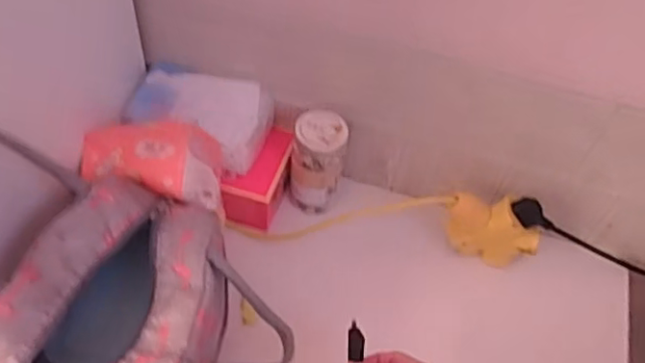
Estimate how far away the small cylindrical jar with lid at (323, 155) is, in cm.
70.4
